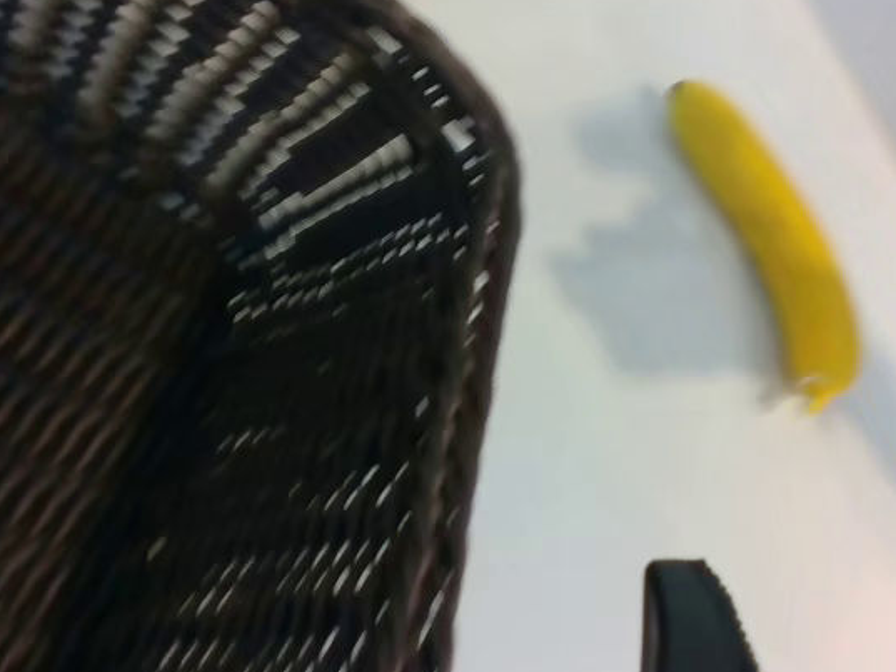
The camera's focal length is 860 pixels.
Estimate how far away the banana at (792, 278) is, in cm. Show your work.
True size ≈ 17.2 cm
Endpoints: (702, 83), (843, 389)
Apparent size = sqrt((843 - 702)^2 + (389 - 83)^2) = 337 px
Distance from the camera = focal length * true size / apparent size = 860 * 17.2 / 337 = 43.9 cm
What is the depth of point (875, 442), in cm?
49.6
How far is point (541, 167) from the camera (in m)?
0.395
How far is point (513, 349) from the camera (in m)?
0.351
